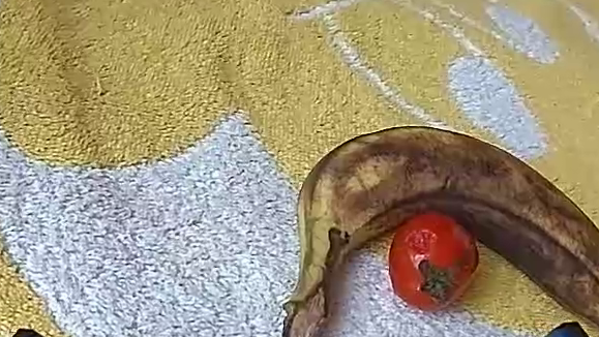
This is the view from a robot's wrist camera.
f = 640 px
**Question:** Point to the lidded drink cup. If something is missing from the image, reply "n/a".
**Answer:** n/a

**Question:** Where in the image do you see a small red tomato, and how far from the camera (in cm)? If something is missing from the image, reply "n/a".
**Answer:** x=433, y=265, 17 cm

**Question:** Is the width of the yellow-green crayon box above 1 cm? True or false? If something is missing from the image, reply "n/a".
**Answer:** n/a

